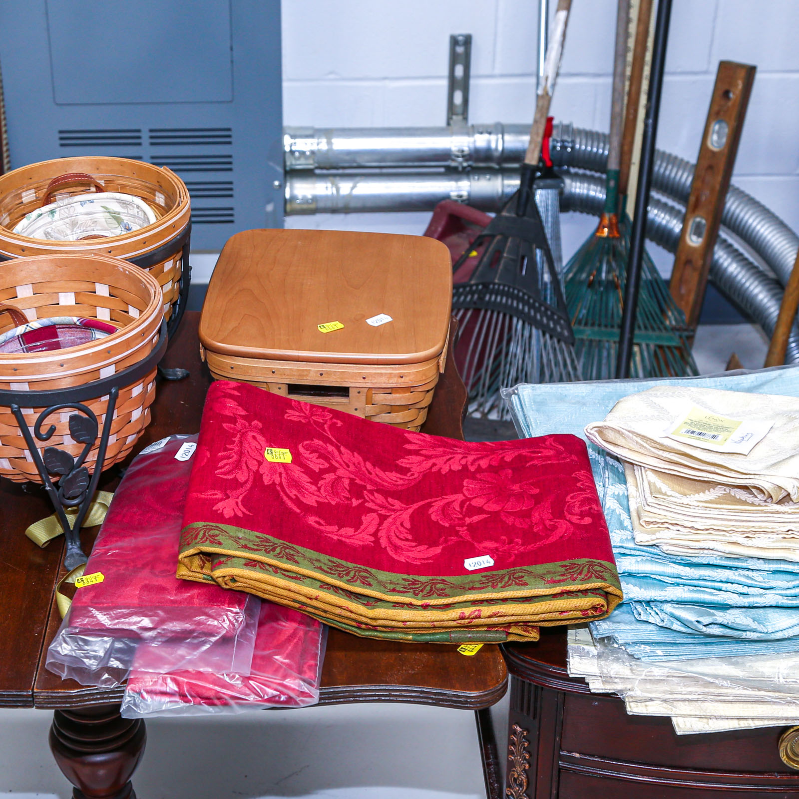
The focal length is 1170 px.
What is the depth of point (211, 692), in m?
1.12
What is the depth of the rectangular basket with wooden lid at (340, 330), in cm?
140.2
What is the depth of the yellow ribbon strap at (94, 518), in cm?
132.5
